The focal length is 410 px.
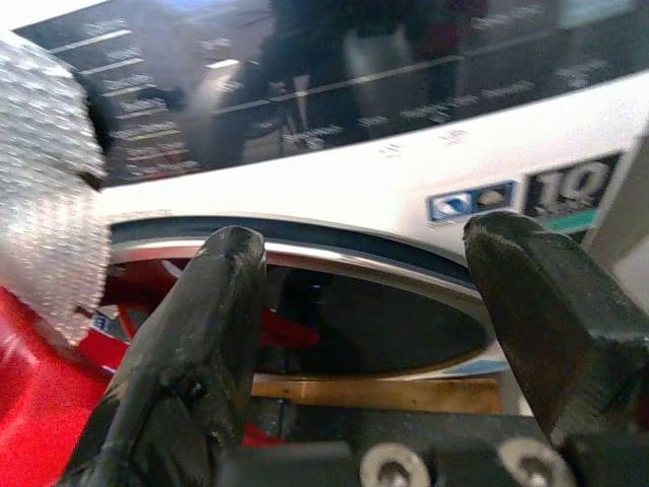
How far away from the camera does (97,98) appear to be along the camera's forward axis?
7.30 inches

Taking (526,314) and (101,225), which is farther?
(101,225)

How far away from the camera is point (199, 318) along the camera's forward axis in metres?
0.06

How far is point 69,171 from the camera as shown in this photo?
0.723ft

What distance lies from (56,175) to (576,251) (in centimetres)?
24.1

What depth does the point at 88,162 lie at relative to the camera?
0.710ft

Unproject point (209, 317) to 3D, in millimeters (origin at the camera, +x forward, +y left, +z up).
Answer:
(63, 18, -12)

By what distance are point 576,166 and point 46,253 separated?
0.29 metres

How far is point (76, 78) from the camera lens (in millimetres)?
178

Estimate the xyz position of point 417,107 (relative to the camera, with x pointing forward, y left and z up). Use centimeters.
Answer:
(17.2, -3.9, 5.6)

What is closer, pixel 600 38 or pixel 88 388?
pixel 600 38

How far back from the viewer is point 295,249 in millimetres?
240

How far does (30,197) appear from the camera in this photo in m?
0.22

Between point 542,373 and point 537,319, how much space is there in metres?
0.01

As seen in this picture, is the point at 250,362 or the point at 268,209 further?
the point at 268,209

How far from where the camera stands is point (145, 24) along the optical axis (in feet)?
0.52

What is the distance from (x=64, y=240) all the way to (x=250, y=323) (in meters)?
0.22
